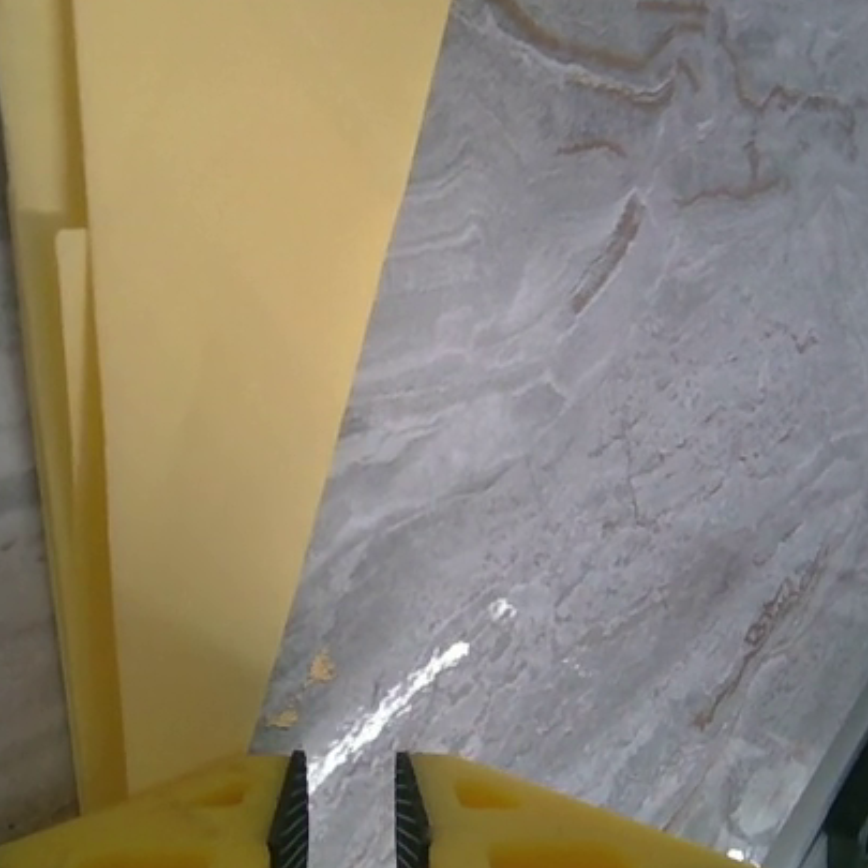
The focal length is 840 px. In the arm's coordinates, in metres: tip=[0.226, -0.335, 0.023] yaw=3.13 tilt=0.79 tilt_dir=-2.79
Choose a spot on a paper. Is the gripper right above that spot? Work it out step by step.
Paper: pixel (221, 354)
Going straight down, the gripper lands at: (284, 760)
Gap right in the picture: about -0.012 m
Gap up in the picture: about 0.049 m
Picture right, in the arm's axes = (cos(yaw), sin(yaw)) = (cos(3.13), sin(3.13)) = (-1.000, 0.012)
Picture up, in the arm's axes = (-sin(yaw), cos(yaw)) = (-0.012, -1.000)
Move = gap right * picture right + gap up * picture up = -0.012 * (-1.000, 0.012) + 0.049 * (-0.012, -1.000) = (0.011, -0.049) m
Goal = tip + move = (0.226, -0.335) + (0.011, -0.049) = (0.237, -0.384) m
Distance to move = sqrt(0.011^2 + (-0.049)^2) = 0.050 m
Lined up (within 0.02 m)? 0.050 >= 0.02, so no
